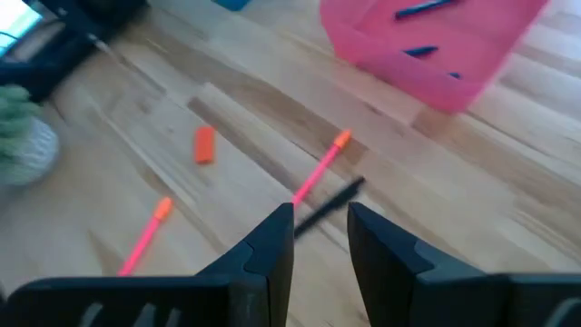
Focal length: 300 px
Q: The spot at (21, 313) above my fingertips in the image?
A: no
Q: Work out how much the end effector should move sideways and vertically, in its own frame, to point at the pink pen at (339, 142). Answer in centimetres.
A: right by 3.6; down by 3.4
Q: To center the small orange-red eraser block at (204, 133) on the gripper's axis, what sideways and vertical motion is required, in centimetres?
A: left by 12.6; down by 3.6
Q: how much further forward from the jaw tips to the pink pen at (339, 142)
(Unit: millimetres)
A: 213
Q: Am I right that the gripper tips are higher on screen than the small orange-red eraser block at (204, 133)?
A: no
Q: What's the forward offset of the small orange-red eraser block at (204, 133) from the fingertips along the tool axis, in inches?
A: 10.3
